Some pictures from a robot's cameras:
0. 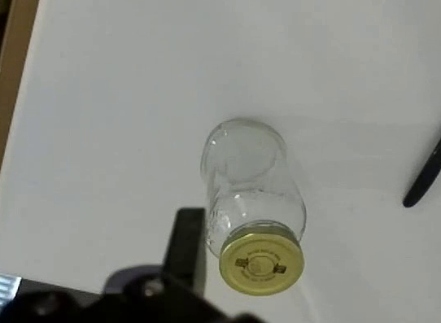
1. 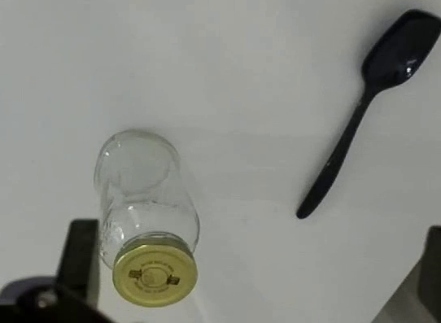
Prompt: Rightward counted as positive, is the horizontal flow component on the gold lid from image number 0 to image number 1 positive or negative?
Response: Negative

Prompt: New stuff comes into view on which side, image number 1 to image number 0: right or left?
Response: Left

